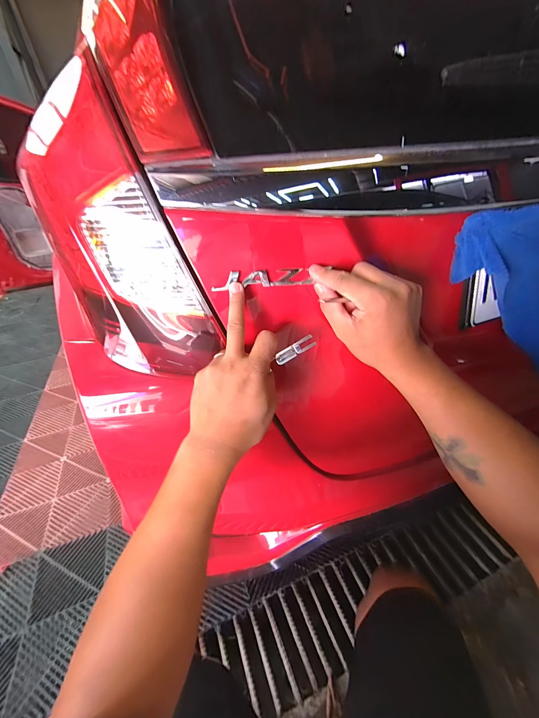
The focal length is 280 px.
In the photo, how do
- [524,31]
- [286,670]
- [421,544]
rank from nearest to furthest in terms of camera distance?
[524,31]
[286,670]
[421,544]

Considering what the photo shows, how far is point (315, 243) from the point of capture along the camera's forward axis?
1.933ft

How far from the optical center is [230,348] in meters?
0.313

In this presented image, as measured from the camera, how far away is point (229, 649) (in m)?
0.760

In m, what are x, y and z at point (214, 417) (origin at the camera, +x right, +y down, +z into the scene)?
(-0.057, 0.061, 0.291)

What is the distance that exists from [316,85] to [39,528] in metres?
1.453

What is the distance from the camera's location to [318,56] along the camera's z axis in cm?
29.4

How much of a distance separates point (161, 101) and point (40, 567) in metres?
1.315

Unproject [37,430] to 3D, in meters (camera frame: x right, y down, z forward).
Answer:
(-1.167, 0.362, 1.408)

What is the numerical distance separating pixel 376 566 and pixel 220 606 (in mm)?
495

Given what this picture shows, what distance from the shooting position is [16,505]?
3.591 feet

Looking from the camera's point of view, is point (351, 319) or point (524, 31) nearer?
point (351, 319)

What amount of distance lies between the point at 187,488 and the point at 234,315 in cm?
18.3

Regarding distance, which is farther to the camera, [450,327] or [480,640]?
[480,640]

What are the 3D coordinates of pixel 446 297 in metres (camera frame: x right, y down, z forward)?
(0.276, -0.095, 0.437)

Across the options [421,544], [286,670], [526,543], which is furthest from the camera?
[421,544]

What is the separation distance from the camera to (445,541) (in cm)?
94.5

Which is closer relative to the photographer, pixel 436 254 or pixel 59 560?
pixel 436 254

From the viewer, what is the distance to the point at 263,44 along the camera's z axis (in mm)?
293

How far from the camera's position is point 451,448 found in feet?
1.003

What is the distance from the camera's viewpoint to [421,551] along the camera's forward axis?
0.919m

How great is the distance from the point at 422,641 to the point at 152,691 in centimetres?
47.7

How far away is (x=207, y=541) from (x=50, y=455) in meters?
1.379
